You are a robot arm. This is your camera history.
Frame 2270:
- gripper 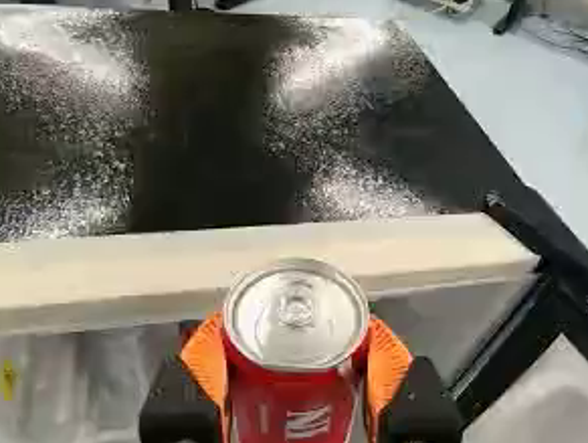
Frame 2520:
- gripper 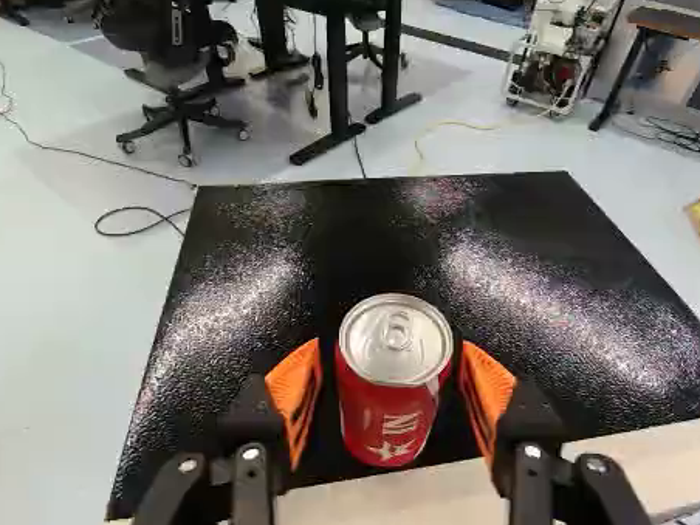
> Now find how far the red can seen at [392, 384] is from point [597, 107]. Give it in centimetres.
342.6 centimetres
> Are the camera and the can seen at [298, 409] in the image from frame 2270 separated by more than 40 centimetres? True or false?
false
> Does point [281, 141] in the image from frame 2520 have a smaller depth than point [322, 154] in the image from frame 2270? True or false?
false
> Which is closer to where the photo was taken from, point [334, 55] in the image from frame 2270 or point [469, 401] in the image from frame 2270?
point [469, 401] in the image from frame 2270
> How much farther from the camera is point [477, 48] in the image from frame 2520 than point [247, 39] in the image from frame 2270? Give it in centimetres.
308.7 centimetres
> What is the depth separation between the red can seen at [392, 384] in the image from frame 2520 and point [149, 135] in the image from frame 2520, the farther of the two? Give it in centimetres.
207.1 centimetres
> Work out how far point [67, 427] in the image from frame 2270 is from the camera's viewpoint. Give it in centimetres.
53.9 centimetres
